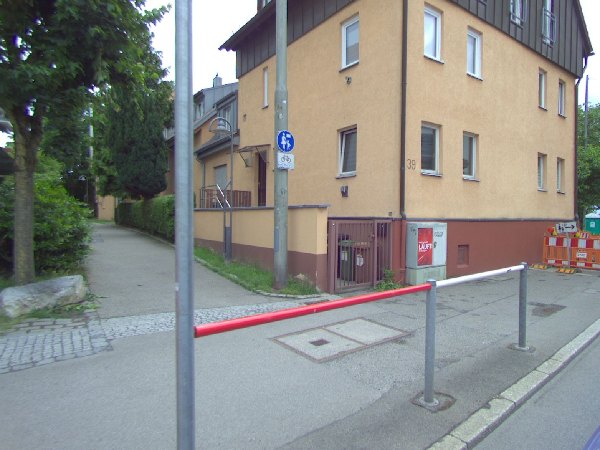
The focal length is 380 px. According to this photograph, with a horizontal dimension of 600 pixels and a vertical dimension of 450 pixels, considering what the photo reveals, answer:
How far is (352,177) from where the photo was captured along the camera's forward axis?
975 centimetres

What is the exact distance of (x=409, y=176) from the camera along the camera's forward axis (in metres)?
8.74

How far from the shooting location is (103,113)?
595 cm

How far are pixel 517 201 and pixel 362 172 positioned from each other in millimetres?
5516

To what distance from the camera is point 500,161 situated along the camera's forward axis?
11112mm

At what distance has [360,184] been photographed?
950cm

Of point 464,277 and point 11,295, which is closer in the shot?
point 11,295

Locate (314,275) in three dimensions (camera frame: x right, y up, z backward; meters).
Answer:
(0.29, -0.95, -7.51)

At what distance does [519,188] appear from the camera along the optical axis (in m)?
11.5

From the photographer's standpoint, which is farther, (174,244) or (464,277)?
(174,244)

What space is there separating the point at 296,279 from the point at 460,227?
4842 millimetres

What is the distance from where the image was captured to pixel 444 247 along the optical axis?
8922mm

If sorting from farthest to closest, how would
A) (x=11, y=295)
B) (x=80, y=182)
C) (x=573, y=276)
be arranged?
(x=80, y=182)
(x=573, y=276)
(x=11, y=295)

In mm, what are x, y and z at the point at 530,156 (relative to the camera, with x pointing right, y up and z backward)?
(7466, 2139, -11970)

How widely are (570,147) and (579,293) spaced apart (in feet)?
28.7

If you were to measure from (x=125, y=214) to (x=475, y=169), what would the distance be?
701 inches

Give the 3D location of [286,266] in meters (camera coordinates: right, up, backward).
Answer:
(-0.28, -0.85, -8.14)

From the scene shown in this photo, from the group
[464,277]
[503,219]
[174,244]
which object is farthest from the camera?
[174,244]

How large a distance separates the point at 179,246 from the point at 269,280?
5.83 meters

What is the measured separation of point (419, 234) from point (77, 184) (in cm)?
4073

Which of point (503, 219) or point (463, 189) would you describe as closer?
point (463, 189)

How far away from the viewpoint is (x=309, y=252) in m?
7.58

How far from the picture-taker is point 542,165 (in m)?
13.0
